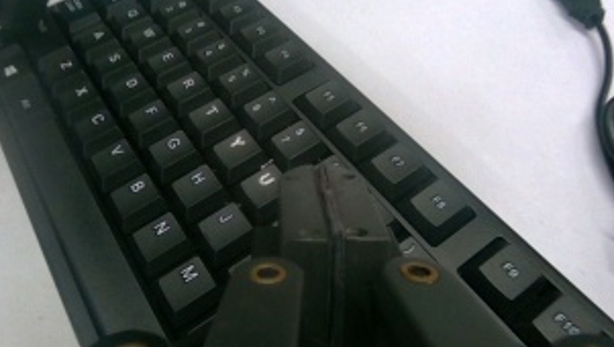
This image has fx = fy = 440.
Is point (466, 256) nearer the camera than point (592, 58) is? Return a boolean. true
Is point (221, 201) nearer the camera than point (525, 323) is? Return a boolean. false
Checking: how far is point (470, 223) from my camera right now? 0.143 m
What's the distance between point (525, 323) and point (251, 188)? 0.089 m
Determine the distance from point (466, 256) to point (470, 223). 0.012 m
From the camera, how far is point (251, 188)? 0.147 m
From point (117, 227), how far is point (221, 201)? 0.036 m
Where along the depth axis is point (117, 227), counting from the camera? 0.145 m
